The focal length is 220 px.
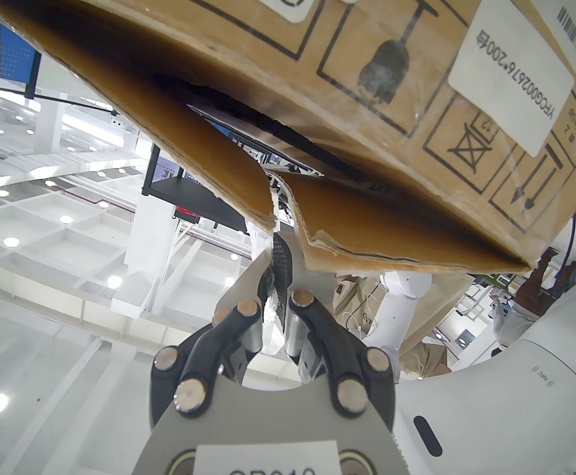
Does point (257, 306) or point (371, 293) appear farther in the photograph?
point (371, 293)

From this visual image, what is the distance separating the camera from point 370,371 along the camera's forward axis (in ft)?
0.242

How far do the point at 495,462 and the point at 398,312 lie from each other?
1.026ft

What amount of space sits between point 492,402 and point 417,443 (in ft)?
0.486

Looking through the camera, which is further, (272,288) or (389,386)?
(272,288)

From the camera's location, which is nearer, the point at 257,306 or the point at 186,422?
the point at 186,422

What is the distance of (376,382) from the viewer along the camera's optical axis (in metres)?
0.072

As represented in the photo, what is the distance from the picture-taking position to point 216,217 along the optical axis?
80.7cm

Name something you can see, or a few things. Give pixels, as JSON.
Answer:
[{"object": "crumpled clear tape strip", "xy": [263, 245]}]

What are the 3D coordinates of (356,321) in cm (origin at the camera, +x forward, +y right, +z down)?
(88.3, 29.9, 33.9)

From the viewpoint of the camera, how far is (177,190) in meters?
0.857

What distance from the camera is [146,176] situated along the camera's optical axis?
71.9 cm

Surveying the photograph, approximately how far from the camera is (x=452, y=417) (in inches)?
14.35

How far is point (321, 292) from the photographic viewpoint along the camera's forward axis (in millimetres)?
105

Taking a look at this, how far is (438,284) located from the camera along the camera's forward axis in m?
0.761

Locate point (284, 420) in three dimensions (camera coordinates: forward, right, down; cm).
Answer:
(6.0, 0.1, 5.1)

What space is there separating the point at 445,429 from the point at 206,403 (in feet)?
1.687

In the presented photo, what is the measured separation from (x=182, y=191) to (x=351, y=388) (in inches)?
36.85
